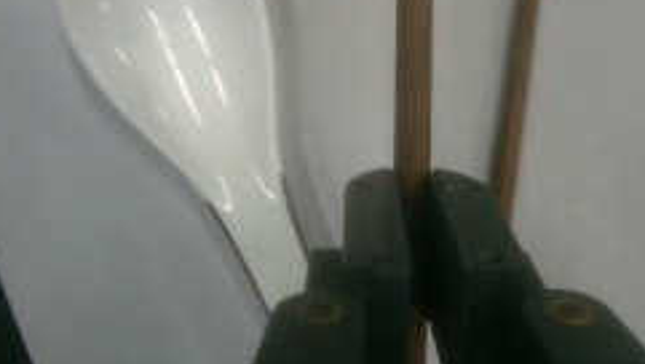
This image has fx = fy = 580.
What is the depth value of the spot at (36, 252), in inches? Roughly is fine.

The depth is 6 inches.

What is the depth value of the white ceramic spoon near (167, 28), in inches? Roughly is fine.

The depth is 5 inches.

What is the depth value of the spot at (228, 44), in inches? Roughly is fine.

The depth is 5 inches.

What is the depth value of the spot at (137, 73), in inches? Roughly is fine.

The depth is 5 inches.

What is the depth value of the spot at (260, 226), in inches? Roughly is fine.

The depth is 5 inches.

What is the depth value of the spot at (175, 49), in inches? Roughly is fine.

The depth is 5 inches.

